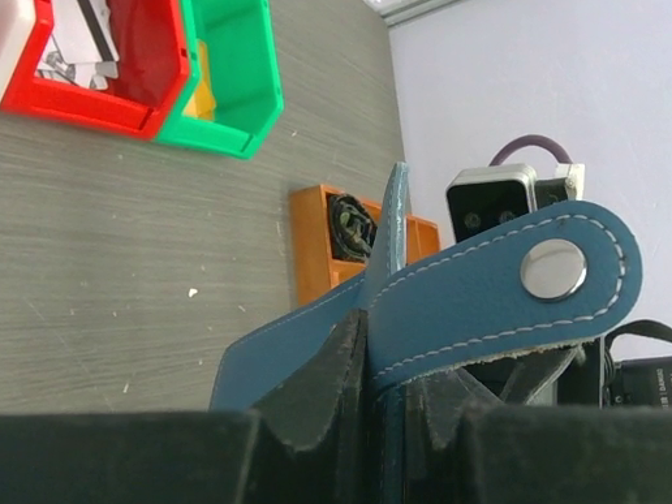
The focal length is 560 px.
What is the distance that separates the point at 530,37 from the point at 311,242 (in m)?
0.565

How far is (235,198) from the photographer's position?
596mm

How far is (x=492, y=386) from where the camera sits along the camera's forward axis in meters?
0.238

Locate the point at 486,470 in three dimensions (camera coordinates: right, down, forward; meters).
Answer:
(0.009, 0.012, 0.031)

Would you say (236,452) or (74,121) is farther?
(74,121)

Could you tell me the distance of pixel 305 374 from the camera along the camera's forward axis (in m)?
0.100

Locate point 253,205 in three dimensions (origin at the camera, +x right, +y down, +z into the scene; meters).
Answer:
(-0.087, -0.050, 0.619)

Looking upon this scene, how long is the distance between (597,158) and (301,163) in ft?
1.543

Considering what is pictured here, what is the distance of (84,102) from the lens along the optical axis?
1.360ft

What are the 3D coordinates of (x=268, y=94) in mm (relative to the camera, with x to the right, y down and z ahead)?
(-64, -153, 556)

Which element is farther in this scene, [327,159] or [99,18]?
[327,159]

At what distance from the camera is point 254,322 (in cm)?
58.7

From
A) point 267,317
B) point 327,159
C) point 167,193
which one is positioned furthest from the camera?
point 327,159

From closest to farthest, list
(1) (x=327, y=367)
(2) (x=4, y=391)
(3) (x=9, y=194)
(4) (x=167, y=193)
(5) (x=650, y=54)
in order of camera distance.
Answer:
(1) (x=327, y=367), (2) (x=4, y=391), (3) (x=9, y=194), (4) (x=167, y=193), (5) (x=650, y=54)

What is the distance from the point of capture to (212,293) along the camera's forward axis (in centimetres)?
54.6

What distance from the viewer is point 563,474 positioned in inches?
1.20

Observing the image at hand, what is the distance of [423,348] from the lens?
9.4cm

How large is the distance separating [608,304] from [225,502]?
0.198 ft

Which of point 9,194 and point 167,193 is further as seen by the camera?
point 167,193

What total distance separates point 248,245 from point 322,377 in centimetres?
51.2

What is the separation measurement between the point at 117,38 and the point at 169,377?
11.21 inches

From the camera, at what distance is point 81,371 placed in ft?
1.386

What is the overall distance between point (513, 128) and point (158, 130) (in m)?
0.636
